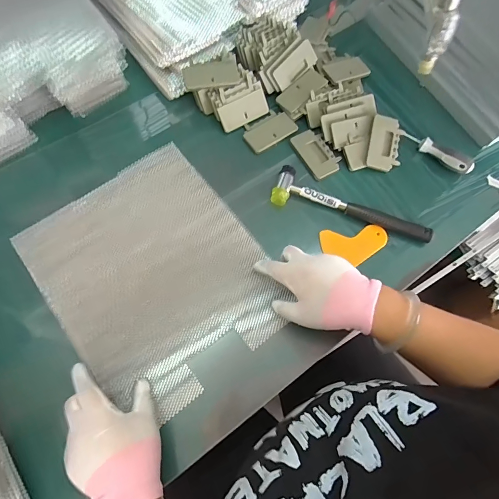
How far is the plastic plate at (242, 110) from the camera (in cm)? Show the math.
Endpoints: (219, 119), (265, 96)
Real size: about 8.5 cm
Apparent size = sqrt((265 - 219)^2 + (119 - 96)^2) = 51 px
Focal length: about 360 px
Depth = focal length * real size / apparent size = 360 * 8.5 / 51 = 60.0 cm
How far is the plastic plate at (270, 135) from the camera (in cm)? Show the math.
Endpoints: (248, 145), (292, 119)
Real size: about 8.4 cm
Apparent size = sqrt((292 - 248)^2 + (145 - 119)^2) = 51 px
Depth = focal length * real size / apparent size = 360 * 8.4 / 51 = 59.3 cm
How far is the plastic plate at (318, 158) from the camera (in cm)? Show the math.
Endpoints: (302, 132), (331, 174)
Real size: about 8.3 cm
Apparent size = sqrt((331 - 302)^2 + (174 - 132)^2) = 51 px
Depth = focal length * real size / apparent size = 360 * 8.3 / 51 = 58.6 cm
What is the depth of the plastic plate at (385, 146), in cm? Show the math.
Endpoints: (390, 117), (381, 171)
Real size: about 8.8 cm
Apparent size = sqrt((390 - 381)^2 + (171 - 117)^2) = 55 px
Depth = focal length * real size / apparent size = 360 * 8.8 / 55 = 57.6 cm
